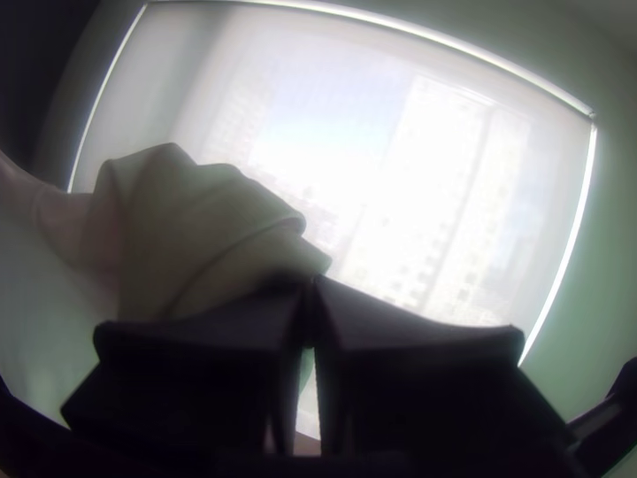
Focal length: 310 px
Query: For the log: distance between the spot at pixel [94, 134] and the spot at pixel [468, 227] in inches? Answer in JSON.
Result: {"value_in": 59.6}
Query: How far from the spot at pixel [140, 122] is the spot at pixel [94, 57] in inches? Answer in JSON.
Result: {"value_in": 26.0}
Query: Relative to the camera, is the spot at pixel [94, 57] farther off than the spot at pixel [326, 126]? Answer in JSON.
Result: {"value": true}
